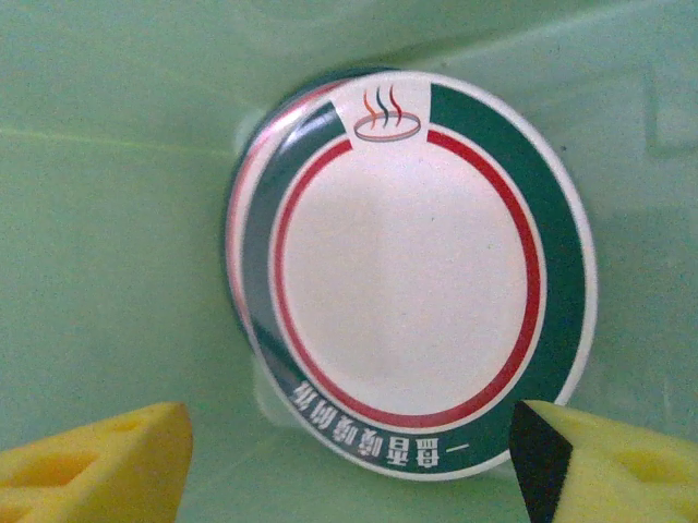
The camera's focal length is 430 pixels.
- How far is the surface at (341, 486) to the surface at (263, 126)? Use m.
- About 0.199 m.
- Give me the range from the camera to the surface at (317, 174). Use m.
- About 0.217 m.
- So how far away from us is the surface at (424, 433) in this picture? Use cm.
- About 19.8 cm.
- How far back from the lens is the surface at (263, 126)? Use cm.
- About 23.8 cm.
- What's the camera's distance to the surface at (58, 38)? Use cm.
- About 15.9 cm.
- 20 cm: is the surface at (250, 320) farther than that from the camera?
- Yes.
